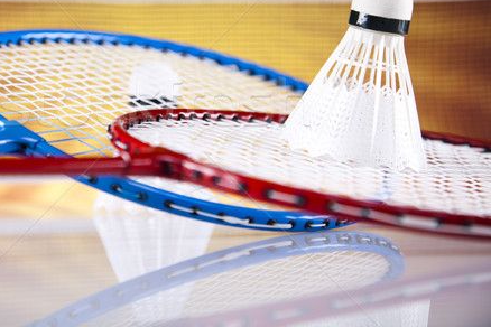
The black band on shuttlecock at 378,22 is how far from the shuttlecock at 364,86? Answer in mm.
46
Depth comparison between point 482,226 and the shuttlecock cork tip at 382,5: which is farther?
shuttlecock cork tip at 382,5
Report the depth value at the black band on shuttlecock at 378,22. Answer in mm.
386
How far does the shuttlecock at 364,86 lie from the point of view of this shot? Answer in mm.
424
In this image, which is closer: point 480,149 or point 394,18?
point 394,18
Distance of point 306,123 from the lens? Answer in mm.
423
